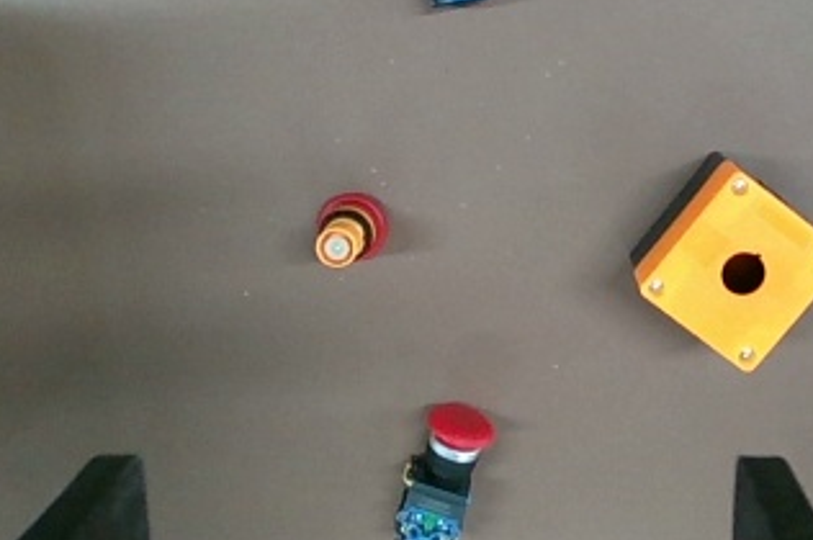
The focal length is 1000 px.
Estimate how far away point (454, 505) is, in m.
0.550
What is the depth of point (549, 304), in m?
0.557
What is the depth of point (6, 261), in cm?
55.7
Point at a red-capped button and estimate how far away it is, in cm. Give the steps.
Pixel: (456, 428)
Opposite edges: (428, 428), (495, 428)
Apparent span = 495 - 428 = 67 px
Physical span ≈ 3.8 cm
Distance = focal length · physical span / apparent span = 1000 · 3.8 / 67 = 56.7 cm
